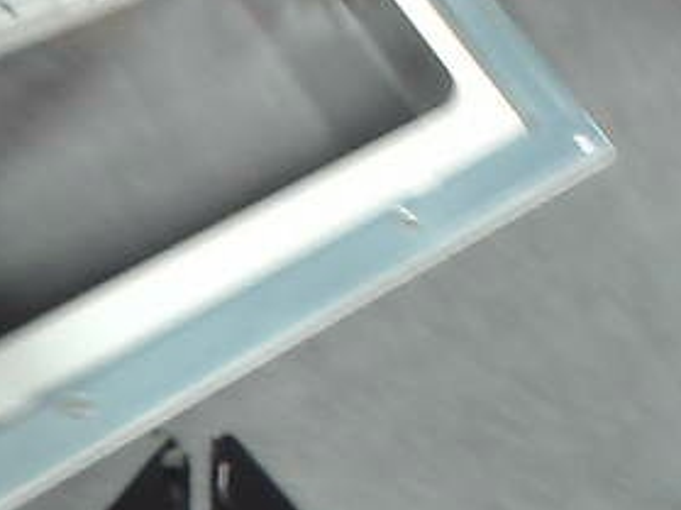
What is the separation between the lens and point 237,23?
0.416m

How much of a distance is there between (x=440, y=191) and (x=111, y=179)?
11.1cm

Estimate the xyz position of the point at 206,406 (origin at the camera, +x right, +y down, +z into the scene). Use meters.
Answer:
(-0.043, 0.049, 0.356)

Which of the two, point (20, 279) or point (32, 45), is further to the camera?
point (32, 45)

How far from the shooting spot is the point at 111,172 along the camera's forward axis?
1.228 ft

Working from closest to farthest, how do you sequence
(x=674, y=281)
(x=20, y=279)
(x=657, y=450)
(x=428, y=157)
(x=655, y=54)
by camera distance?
(x=20, y=279) < (x=428, y=157) < (x=657, y=450) < (x=674, y=281) < (x=655, y=54)

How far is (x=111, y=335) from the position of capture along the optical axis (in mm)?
312

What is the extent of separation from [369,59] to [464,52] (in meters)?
0.045

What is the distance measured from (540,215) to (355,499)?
13.3cm

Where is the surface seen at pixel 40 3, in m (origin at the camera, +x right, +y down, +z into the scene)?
(-0.104, -0.088, 0.373)

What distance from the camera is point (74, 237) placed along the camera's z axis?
36.0cm

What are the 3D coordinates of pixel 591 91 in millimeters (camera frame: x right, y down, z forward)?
(100, -66, 459)

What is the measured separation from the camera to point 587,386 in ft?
1.329

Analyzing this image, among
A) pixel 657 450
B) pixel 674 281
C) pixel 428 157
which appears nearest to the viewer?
pixel 428 157

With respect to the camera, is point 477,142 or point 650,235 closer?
point 477,142

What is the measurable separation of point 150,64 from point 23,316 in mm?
108

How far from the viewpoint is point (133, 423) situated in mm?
302

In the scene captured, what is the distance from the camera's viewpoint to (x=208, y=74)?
1.322 feet

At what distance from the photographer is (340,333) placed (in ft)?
1.251

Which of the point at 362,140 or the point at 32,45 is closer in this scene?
the point at 32,45

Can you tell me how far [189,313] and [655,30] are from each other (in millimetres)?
262

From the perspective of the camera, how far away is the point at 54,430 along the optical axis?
29.3 cm

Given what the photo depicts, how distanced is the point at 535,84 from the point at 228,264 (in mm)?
136
